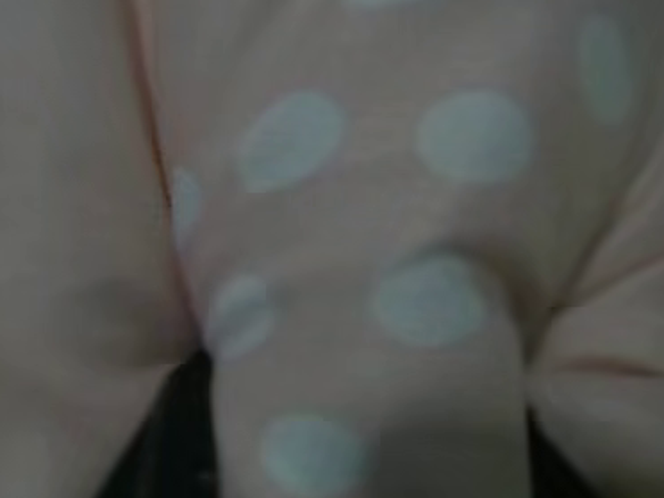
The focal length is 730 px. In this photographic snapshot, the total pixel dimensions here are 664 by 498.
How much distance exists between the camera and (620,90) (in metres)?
0.096

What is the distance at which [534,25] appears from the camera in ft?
0.286

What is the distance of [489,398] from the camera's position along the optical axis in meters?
0.074

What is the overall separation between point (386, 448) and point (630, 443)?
3.6cm

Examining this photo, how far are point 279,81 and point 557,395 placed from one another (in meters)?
0.051

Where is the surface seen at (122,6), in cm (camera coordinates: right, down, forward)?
(-3.2, -3.7, 10.8)

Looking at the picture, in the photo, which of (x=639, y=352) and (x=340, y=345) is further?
(x=639, y=352)

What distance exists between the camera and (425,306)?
2.96 inches

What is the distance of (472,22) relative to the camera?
8.6cm

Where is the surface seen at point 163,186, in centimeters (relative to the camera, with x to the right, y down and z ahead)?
(-2.4, -0.9, 10.2)

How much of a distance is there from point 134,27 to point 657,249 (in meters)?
0.081

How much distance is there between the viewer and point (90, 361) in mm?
90

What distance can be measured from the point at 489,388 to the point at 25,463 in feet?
0.172

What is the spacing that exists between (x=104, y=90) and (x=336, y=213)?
4.5 centimetres

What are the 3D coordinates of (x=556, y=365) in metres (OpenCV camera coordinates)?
(0.028, 0.015, 0.095)

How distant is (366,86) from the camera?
8.5cm

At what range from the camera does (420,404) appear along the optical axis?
0.232 ft

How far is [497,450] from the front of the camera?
0.239 ft

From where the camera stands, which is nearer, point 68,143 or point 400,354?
point 400,354

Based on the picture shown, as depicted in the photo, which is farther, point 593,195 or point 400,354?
point 593,195
